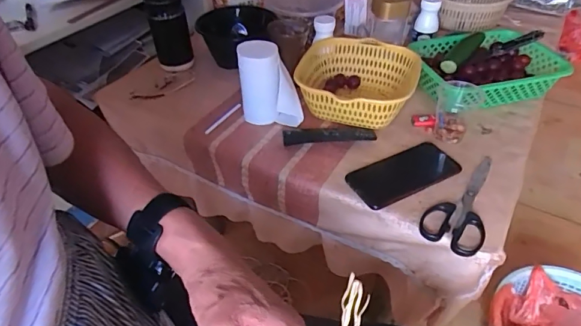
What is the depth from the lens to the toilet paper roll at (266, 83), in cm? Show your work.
Opposite edges: (260, 40), (269, 124)
Physical size parallel to the image plane ≈ 14.0 cm
Size in pixels = √((269 - 260)² + (124 - 40)²) = 84 px
Focal length ≈ 410 px
Distance from the camera = focal length · physical size / size in pixels = 410 · 14.0 / 84 = 68.3 cm
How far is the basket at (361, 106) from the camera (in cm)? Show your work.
Opposite edges: (292, 76), (420, 76)
Physical size parallel to the image plane ≈ 22.5 cm
Size in pixels = 420 - 292 = 128 px
Distance from the camera = focal length · physical size / size in pixels = 410 · 22.5 / 128 = 72.1 cm
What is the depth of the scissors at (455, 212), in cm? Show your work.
Opposite edges: (419, 229), (491, 162)
Physical size parallel to the image plane ≈ 13.8 cm
Size in pixels = √((491 - 419)² + (229 - 162)²) = 98 px
Distance from the camera = focal length · physical size / size in pixels = 410 · 13.8 / 98 = 57.7 cm
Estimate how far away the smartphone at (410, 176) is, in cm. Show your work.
Opposite edges: (357, 195), (450, 156)
Physical size parallel to the image plane ≈ 14.7 cm
Size in pixels = √((450 - 357)² + (195 - 156)²) = 101 px
Distance from the camera = focal length · physical size / size in pixels = 410 · 14.7 / 101 = 59.7 cm
